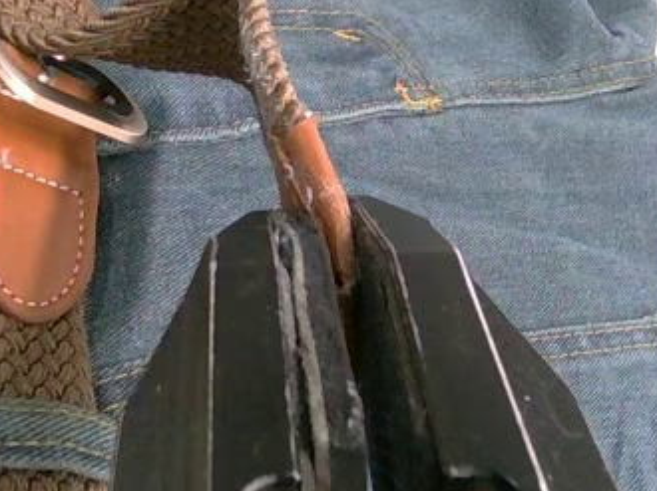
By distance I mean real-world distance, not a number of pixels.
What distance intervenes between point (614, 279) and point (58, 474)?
0.623ft

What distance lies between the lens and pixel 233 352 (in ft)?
0.214

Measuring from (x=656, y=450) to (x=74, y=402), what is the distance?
6.73 inches

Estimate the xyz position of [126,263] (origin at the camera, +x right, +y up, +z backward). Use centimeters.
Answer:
(-4.4, -0.4, -16.6)

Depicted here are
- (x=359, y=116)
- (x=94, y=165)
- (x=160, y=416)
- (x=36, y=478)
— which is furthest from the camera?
(x=359, y=116)

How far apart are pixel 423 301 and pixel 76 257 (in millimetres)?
95

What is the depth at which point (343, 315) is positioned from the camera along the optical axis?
0.083 m

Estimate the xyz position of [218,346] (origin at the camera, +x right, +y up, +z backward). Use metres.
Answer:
(-0.009, -0.008, -0.066)

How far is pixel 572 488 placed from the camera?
0.062 m

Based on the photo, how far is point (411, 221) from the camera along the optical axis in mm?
84

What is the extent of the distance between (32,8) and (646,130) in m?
0.230

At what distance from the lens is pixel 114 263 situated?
165mm

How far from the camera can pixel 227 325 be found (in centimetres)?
6.8

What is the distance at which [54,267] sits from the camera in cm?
14.4

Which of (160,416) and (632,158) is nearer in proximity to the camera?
(160,416)

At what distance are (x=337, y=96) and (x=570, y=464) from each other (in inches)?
6.99

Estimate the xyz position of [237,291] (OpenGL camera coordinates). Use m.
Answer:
(-0.008, -0.004, -0.071)

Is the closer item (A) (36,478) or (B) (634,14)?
(A) (36,478)

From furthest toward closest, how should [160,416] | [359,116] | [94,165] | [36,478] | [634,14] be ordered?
1. [634,14]
2. [359,116]
3. [94,165]
4. [36,478]
5. [160,416]

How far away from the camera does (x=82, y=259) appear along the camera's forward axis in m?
0.149

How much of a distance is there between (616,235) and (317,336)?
220mm

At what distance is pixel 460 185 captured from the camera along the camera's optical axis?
24.3 centimetres

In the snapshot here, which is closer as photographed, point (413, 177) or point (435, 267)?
point (435, 267)
